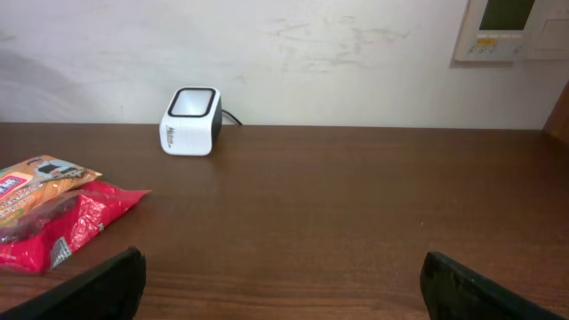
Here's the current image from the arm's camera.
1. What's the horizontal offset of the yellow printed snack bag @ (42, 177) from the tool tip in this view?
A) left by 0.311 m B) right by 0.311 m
A
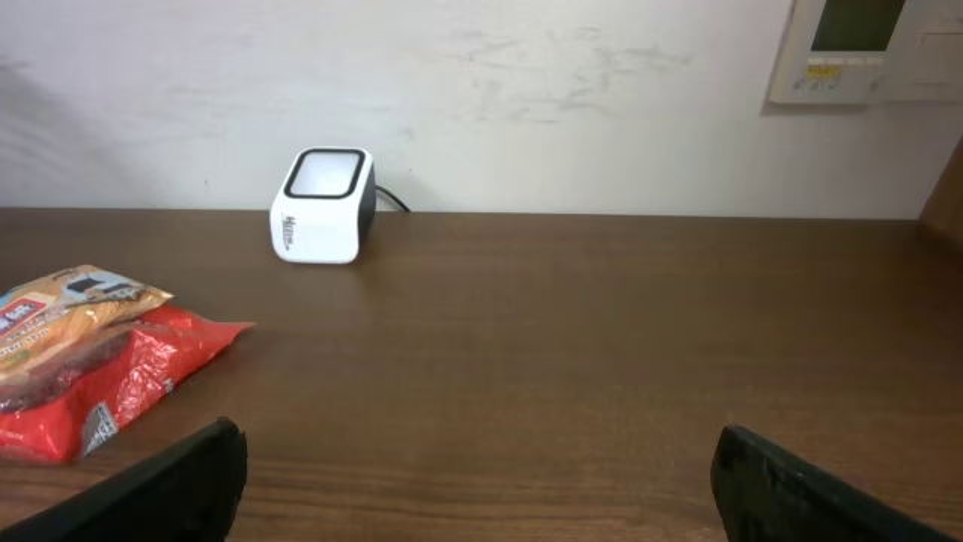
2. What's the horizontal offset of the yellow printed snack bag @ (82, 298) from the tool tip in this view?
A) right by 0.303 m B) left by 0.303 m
B
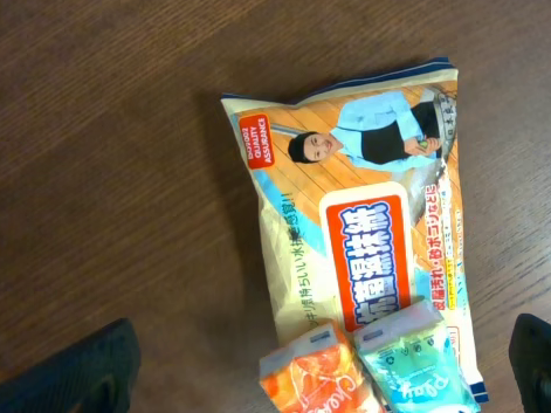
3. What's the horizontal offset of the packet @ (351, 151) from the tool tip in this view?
Right by 0.013 m
